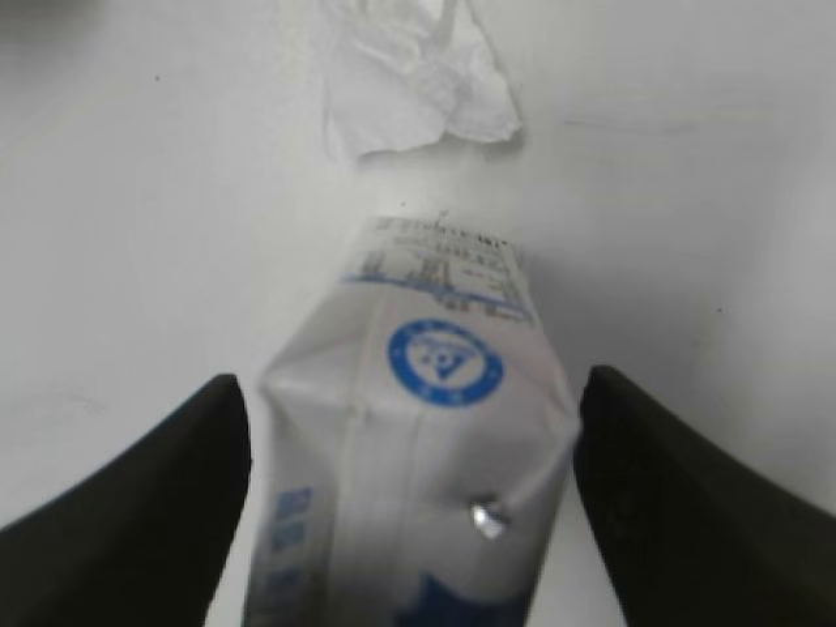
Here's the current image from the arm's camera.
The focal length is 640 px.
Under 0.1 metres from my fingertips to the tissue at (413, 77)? Yep.
